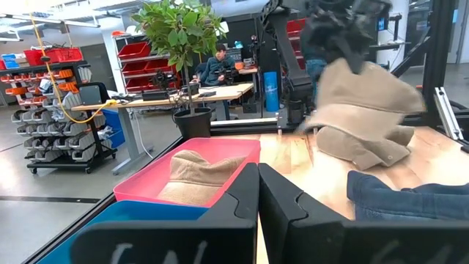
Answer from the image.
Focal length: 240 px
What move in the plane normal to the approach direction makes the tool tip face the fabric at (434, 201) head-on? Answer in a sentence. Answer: It needs 22.4 cm to the right and 11.4 cm down.
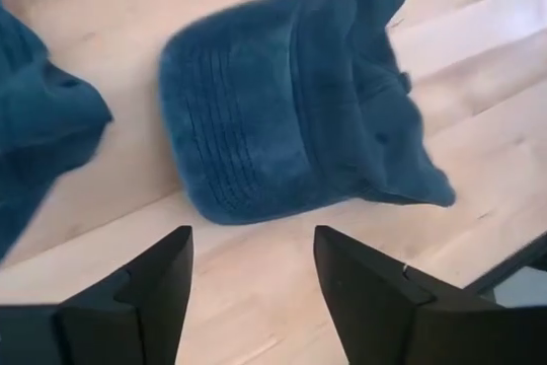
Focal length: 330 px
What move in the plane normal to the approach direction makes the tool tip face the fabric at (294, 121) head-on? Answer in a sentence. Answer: It needs 2.9 cm to the right and 2.6 cm up.
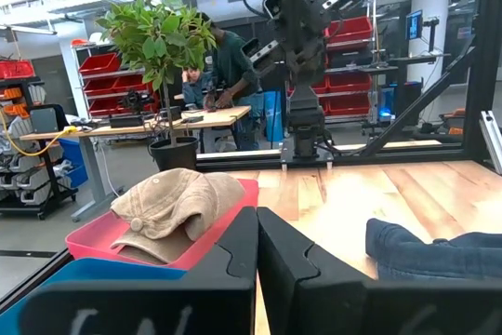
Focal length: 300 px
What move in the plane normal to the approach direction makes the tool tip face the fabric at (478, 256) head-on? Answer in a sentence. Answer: It needs 22.2 cm to the right and 11.5 cm down.
